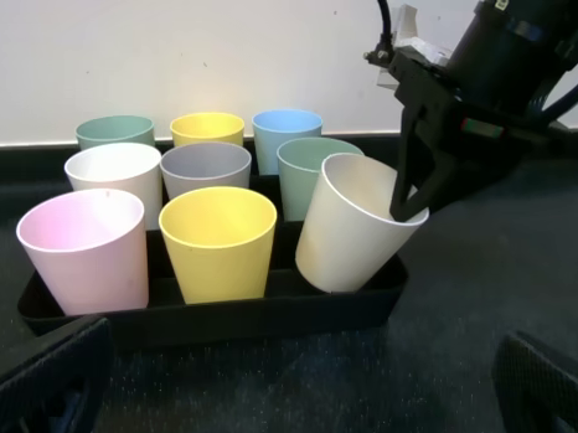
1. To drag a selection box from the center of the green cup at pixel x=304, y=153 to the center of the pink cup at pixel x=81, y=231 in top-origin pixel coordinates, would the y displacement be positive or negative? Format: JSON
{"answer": "positive"}
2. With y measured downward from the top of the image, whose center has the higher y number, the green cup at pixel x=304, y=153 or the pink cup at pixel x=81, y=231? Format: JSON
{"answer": "the pink cup"}
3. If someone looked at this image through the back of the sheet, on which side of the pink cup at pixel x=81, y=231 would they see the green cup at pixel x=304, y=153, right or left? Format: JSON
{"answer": "left"}
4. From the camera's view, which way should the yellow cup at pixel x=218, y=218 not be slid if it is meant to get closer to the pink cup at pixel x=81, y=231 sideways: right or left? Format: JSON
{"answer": "right"}
